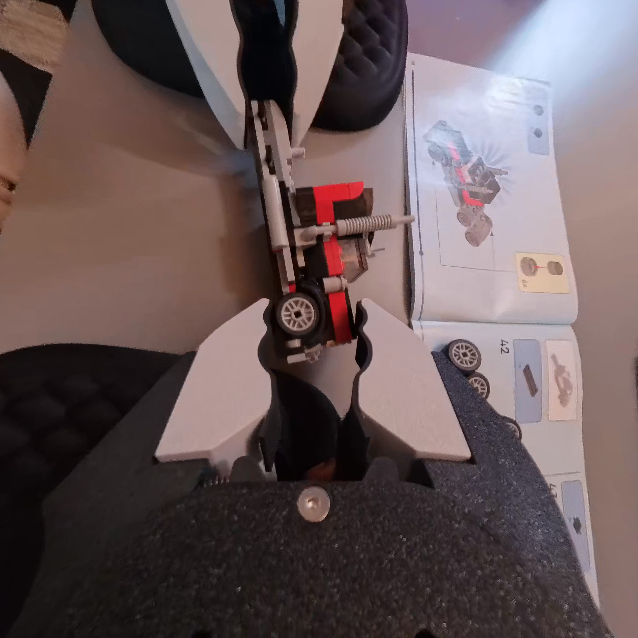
[request] What's the range from the camera to point [316, 218]?
[reply] 12.3 centimetres.
[request] Judging from the image, how far is point [0, 574] from point [301, 173]?
[reply] 23.1 centimetres.
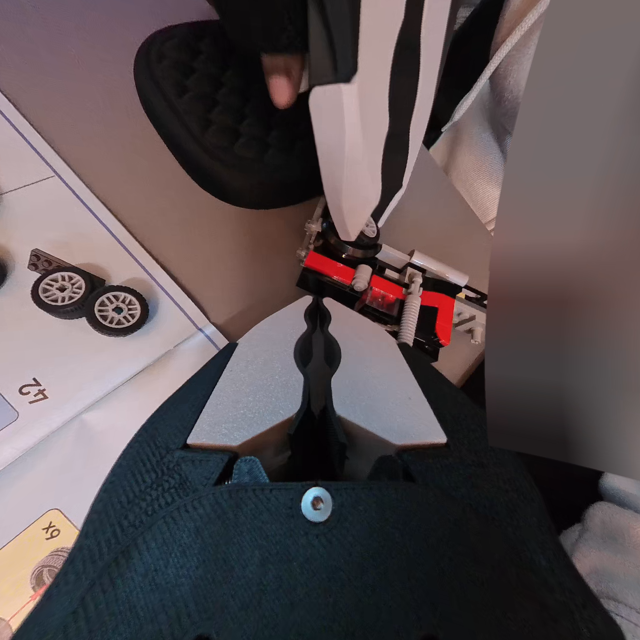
[request] What's the range from the camera to point [264, 442]?
[reply] 6.5 centimetres.
[request] Judging from the image, how far is point [206, 373] from point [3, 269]?
[reply] 10.8 centimetres.
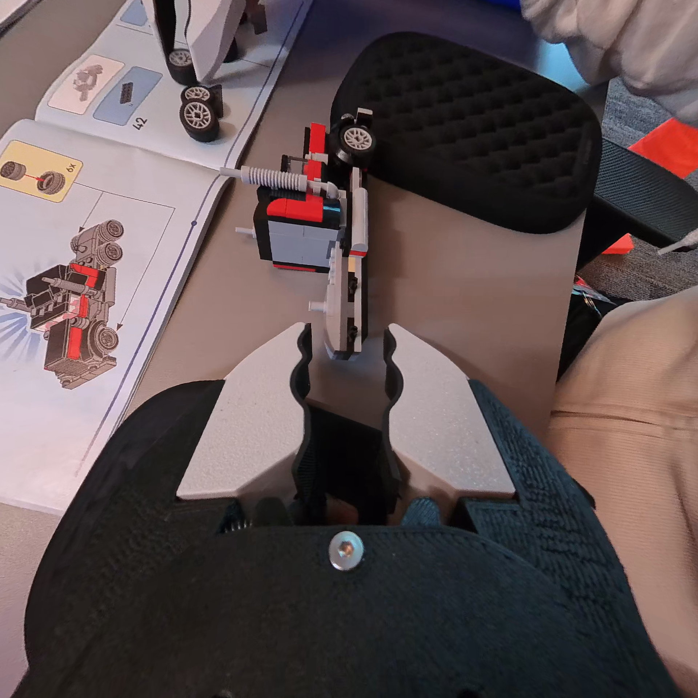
[request] What's the range from the camera to point [392, 548]?
[reply] 5.0 centimetres.
[request] Judging from the image, how far is point [150, 465] from point [509, 308]?
[reply] 18.8 centimetres.
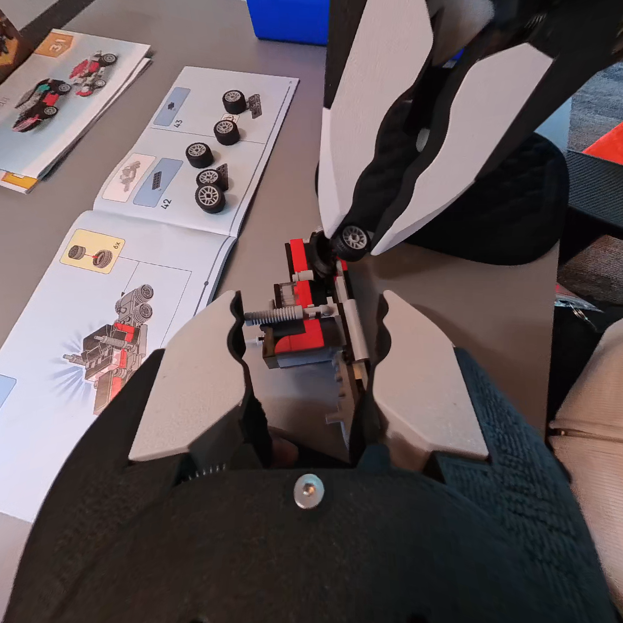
[request] What's the range from the camera to point [71, 183]?
[reply] 22.7 centimetres.
[request] Judging from the image, how far is point [489, 339] from point [607, 143]?
[reply] 117.6 centimetres.
